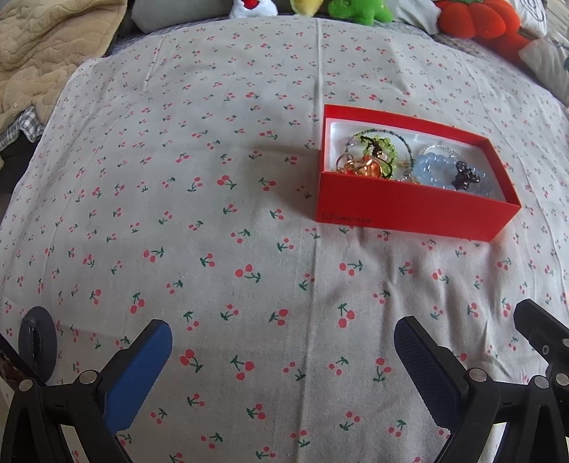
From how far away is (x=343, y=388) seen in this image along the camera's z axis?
5.73 inches

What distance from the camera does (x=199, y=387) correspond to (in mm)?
147

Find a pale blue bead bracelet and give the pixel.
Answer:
(431, 169)

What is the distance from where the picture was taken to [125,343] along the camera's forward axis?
0.532ft

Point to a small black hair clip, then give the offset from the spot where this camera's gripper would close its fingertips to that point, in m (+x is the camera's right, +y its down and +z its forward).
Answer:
(464,176), offset (0.152, -0.088, 0.048)

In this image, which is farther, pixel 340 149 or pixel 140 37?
pixel 140 37

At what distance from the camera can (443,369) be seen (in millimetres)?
66

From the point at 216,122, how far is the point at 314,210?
0.540 feet

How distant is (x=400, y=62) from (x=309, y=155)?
27.5cm

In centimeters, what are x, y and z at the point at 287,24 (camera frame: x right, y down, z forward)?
(0.5, -39.4, 35.9)

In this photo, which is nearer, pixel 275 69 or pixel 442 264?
pixel 442 264

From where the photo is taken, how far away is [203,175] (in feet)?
0.760

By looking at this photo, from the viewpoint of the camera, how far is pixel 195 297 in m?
0.182

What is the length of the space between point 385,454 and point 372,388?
50 millimetres

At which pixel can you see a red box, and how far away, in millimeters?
[412,208], 181 millimeters

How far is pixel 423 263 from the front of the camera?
19.1 cm

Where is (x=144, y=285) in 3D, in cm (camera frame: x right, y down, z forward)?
(-11.2, 3.6, 18.6)

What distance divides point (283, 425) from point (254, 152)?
0.759ft

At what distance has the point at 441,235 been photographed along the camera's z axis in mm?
201

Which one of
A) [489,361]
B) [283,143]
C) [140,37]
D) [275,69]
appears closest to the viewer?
[489,361]
